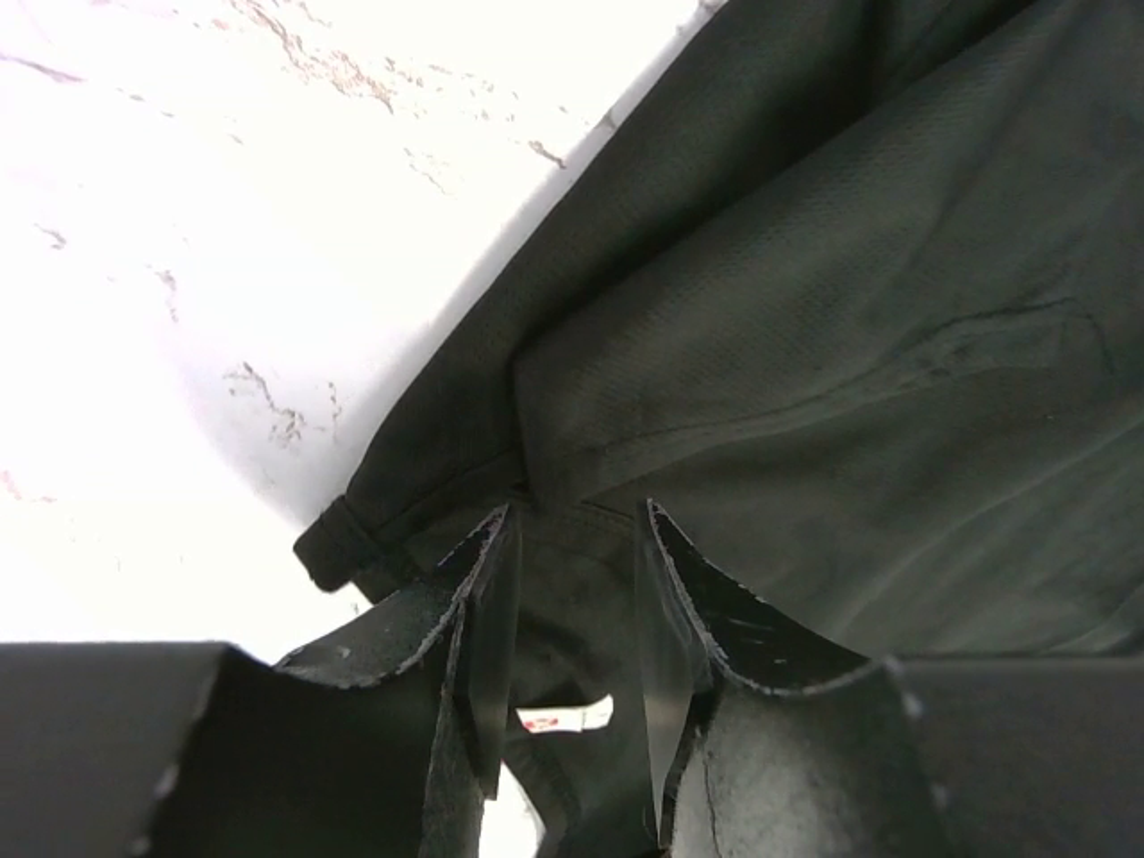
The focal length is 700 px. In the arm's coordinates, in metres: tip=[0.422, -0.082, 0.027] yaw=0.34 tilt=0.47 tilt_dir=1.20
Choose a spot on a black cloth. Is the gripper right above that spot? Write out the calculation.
Black cloth: pixel (828, 311)
Where the gripper would land: (561, 495)
Error right in the picture ≈ 0.058 m
Error up in the picture ≈ 0.039 m
Picture right, in the arm's axes = (cos(yaw), sin(yaw)) = (cos(0.34), sin(0.34)) = (0.943, 0.333)
Picture up, in the arm's axes = (-sin(yaw), cos(yaw)) = (-0.333, 0.943)
Move = error right × picture right + error up × picture up = 0.058 × (0.943, 0.333) + 0.039 × (-0.333, 0.943) = (0.042, 0.056) m
New position = tip + move = (0.422, -0.082) + (0.042, 0.056) = (0.464, -0.026) m
Distance to move = √(0.042² + 0.056²) = 0.070 m
Lined up (within 0.02 m)? 0.070 ≥ 0.02, so no
